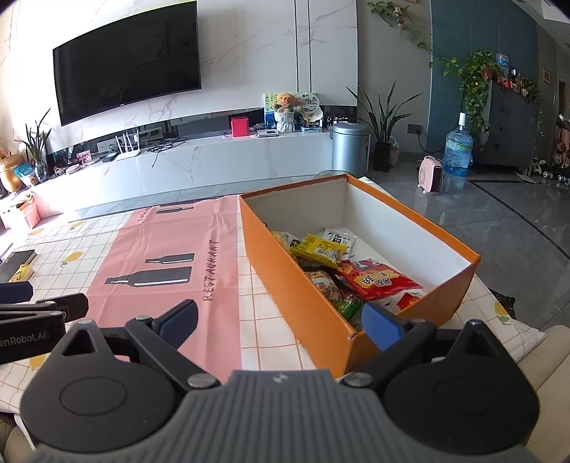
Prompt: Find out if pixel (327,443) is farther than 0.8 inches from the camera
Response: Yep

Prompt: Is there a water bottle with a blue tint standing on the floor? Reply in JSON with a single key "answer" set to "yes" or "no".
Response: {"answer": "yes"}

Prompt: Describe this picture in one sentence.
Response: A black gripper reaches over a tiled table that holds a pink mat and an open box of packets, in a room with a wall-mounted screen, a long white counter and some plants.

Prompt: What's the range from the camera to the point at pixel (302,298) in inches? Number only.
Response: 10.6

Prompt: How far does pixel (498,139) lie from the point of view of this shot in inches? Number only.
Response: 74.8

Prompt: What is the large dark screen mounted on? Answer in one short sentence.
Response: It is mounted on the white marbled wall.

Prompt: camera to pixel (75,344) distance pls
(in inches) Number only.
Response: 2.5

